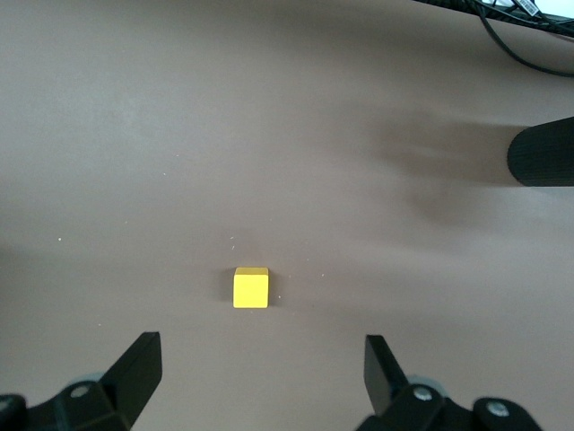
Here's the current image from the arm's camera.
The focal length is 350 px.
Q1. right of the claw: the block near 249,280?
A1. no

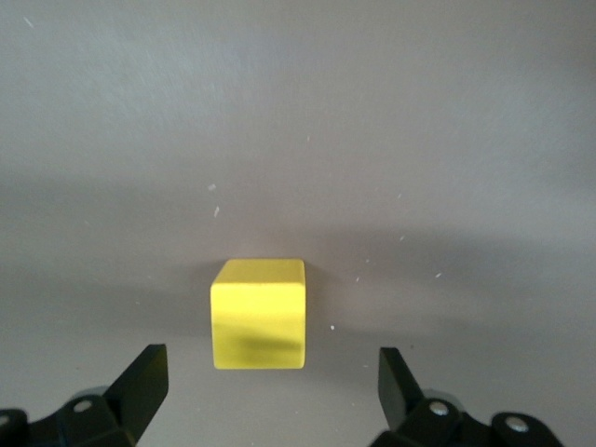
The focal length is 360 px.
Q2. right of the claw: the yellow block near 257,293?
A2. no

